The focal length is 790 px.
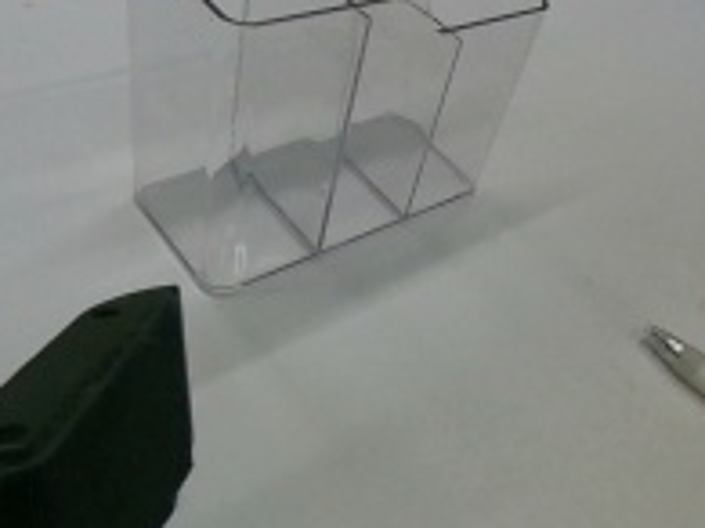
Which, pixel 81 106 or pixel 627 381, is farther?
pixel 81 106

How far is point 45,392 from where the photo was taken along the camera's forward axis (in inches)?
2.89

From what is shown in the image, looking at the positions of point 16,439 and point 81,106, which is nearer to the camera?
point 16,439

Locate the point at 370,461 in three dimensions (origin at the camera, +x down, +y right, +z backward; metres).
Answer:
(0.057, 0.006, -0.228)

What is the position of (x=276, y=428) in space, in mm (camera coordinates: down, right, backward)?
(48, -22, -231)

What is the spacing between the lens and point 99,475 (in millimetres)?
74

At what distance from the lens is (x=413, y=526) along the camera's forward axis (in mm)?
216

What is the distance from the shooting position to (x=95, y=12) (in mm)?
366

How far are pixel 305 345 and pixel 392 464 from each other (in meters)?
0.049

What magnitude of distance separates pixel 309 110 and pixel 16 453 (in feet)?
0.562

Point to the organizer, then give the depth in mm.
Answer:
[334, 88], 224 mm

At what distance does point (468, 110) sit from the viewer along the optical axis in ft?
0.906

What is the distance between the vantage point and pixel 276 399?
238 millimetres

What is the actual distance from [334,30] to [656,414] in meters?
0.164

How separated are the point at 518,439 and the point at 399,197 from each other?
99 mm

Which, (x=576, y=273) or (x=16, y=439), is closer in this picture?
(x=16, y=439)

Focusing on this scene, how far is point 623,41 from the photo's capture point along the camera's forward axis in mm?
448

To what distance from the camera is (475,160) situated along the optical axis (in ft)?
1.006
